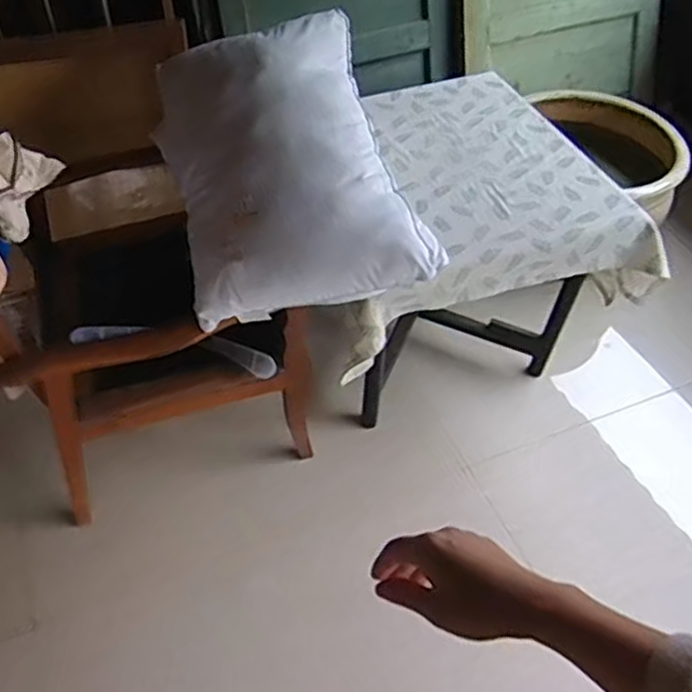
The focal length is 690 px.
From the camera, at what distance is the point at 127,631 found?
1.477 m

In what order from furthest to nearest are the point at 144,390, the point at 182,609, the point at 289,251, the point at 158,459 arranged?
the point at 158,459 > the point at 182,609 > the point at 144,390 > the point at 289,251

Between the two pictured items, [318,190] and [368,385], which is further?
[368,385]

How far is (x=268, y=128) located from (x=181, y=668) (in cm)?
109.7

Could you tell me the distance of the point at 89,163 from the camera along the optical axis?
1.812m

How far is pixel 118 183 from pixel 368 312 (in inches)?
38.87

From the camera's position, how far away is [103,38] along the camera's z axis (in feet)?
5.624

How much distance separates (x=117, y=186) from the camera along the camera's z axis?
189.3cm

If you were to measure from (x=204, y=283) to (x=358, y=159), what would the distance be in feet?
1.135

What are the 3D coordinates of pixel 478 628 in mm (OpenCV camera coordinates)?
(84, 186, 502)

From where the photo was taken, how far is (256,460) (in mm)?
1722

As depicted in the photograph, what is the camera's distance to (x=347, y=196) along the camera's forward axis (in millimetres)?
1143

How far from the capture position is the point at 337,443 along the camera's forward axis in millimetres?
1748

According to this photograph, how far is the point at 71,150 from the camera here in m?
1.874

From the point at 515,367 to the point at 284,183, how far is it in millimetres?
993

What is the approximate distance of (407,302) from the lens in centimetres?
134.7

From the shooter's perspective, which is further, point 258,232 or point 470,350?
point 470,350

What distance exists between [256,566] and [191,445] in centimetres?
37.4

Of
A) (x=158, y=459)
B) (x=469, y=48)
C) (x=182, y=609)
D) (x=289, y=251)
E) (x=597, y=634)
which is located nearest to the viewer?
(x=597, y=634)

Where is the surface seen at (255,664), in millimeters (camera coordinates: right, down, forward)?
(-197, 645, 1479)

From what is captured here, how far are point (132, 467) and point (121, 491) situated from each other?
0.104 m

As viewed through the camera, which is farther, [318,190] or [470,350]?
[470,350]

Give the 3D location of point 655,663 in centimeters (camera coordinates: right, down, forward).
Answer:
(17.3, 17.9, 44.7)
